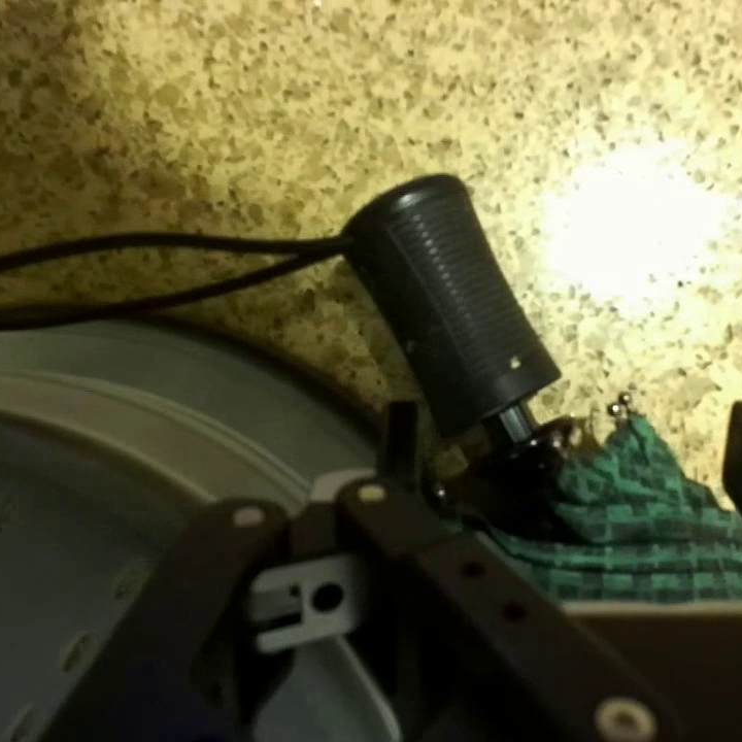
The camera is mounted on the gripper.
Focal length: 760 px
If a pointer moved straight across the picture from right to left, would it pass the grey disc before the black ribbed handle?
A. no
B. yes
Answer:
A. no
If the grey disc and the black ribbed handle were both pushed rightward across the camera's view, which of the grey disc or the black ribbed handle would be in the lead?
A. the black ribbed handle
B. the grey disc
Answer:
A. the black ribbed handle
